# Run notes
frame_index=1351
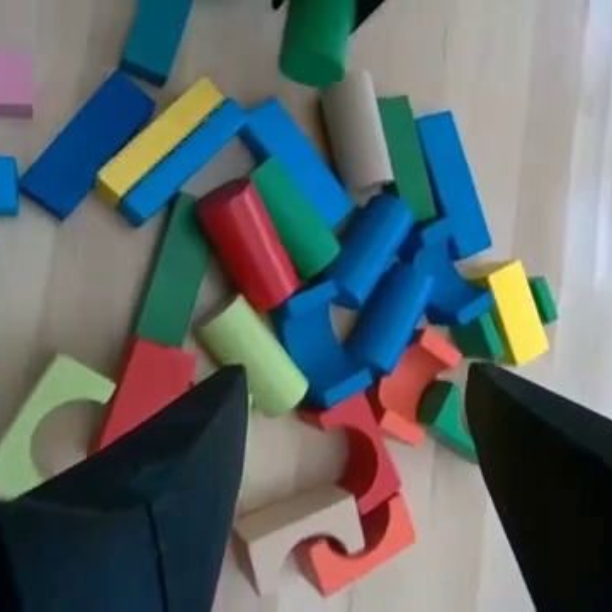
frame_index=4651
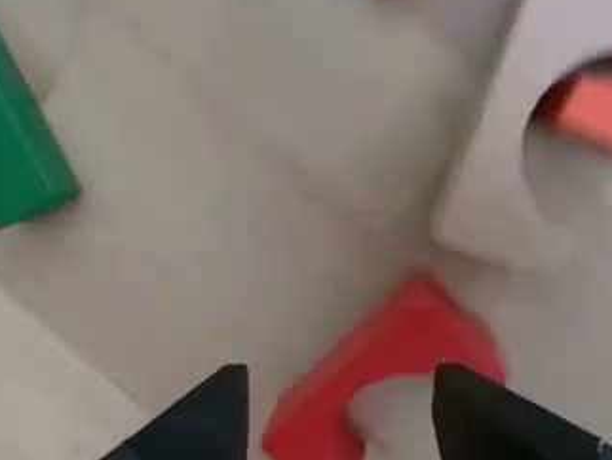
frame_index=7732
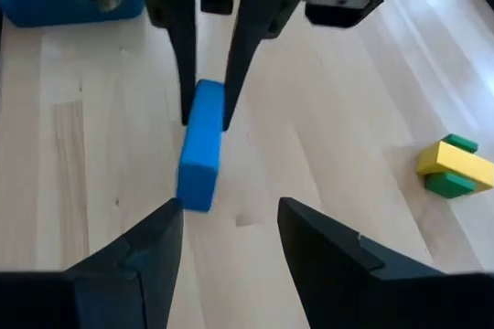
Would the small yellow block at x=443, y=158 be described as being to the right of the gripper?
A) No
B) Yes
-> B) Yes
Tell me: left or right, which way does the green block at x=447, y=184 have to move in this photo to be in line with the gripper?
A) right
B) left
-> B) left
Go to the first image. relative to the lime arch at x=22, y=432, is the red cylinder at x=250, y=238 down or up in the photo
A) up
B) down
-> A) up
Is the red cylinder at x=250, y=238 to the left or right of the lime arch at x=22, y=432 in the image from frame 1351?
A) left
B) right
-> B) right
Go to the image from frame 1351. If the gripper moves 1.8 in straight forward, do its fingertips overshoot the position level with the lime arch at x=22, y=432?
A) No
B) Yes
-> A) No
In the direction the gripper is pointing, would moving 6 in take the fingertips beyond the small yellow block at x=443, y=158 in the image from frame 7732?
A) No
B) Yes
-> A) No
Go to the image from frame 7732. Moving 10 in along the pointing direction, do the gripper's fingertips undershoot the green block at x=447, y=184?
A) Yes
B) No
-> B) No
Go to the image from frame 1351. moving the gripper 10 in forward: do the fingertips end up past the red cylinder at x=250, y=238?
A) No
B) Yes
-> B) Yes
